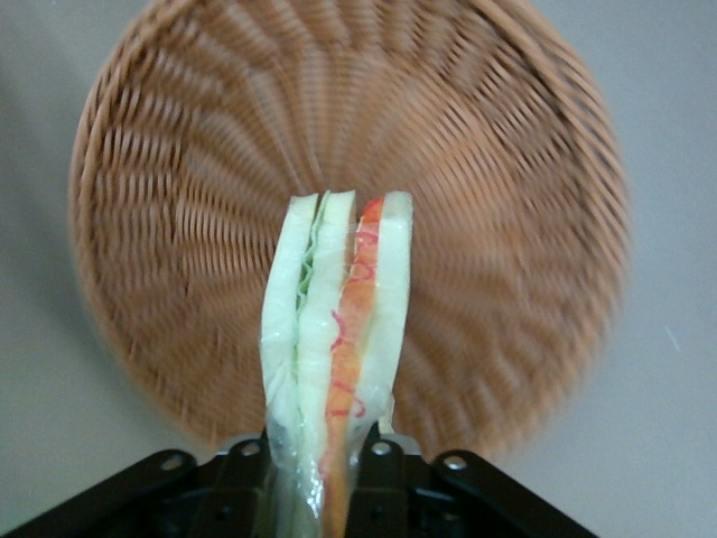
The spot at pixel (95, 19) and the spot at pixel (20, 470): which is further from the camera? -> the spot at pixel (20, 470)
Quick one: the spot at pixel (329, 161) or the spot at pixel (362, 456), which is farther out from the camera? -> the spot at pixel (329, 161)
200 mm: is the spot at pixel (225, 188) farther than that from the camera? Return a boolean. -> true
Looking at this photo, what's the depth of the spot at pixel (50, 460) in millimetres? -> 363 mm
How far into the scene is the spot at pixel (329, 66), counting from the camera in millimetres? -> 242 mm
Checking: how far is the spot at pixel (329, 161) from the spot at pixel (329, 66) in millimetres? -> 52 mm
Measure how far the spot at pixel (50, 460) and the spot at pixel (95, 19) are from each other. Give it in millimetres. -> 341 mm
